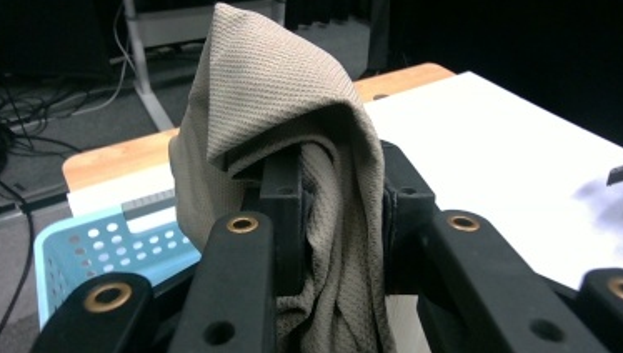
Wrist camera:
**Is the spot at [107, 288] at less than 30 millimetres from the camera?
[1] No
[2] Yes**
1

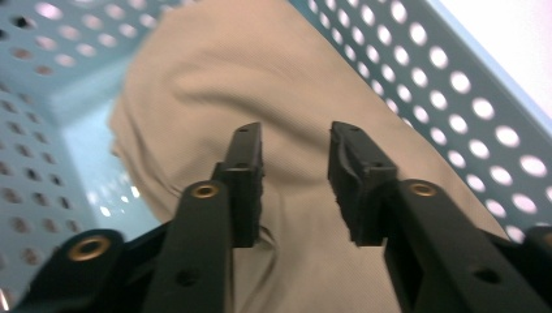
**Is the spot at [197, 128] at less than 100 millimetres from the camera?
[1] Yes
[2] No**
2

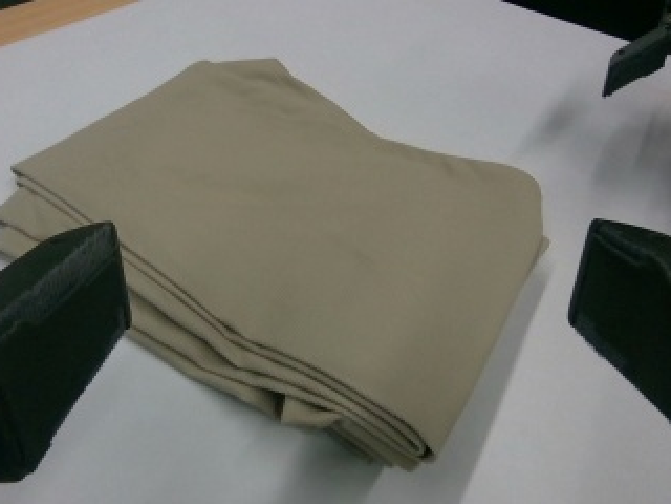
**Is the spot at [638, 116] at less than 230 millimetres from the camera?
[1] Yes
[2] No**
2

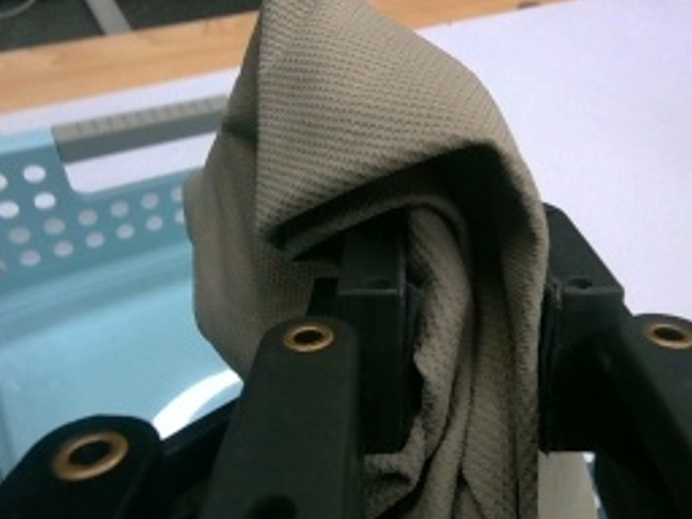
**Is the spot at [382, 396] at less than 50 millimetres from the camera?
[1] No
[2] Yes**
1

